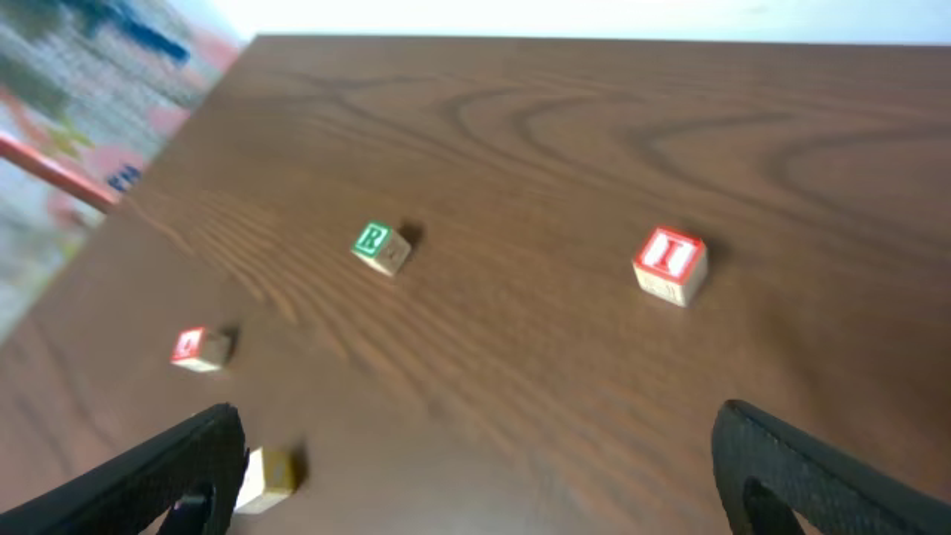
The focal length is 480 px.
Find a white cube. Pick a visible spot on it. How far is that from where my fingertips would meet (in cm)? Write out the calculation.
Where the fingertips would meet: at (469, 442), depth ≈ 9.5 cm
White cube: at (202, 347), depth ≈ 42.7 cm
Ahead = object depth - fingertip depth = 42.7 - 9.5 = 33.2 cm
Right of the fingertips ≈ -23.8 cm
Down from the fingertips ≈ 3.8 cm
Distance = sqrt(ahead^2 + right^2 + down^2) = sqrt(33.2^2 + (-23.8)^2 + 3.8^2) = 41.0 cm
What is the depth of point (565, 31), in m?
0.45
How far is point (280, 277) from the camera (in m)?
0.47
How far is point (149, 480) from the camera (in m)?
0.07
